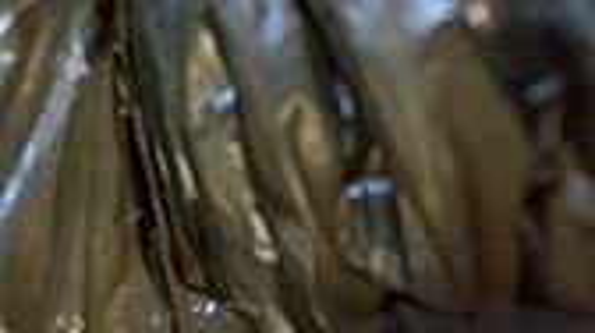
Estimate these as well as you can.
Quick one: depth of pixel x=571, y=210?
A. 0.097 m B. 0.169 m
A
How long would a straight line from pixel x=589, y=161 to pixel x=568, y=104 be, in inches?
0.7 in
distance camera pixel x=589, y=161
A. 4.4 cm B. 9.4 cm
B
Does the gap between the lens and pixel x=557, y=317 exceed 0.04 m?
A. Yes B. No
A
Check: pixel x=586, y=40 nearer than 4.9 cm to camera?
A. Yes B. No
B
